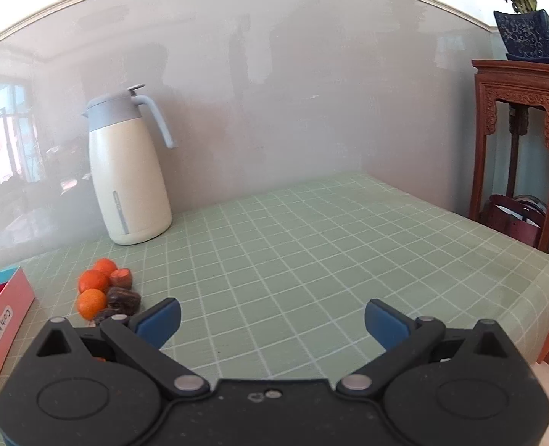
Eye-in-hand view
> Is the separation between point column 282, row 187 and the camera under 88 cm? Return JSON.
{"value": true}
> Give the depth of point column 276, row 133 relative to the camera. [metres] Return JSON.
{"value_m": 0.592}
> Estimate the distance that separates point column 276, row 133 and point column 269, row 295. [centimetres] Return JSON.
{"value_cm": 40.3}
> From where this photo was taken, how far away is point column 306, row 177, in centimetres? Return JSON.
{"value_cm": 64.5}
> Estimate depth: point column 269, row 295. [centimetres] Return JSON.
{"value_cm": 29.1}
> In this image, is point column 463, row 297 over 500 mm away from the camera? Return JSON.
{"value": false}
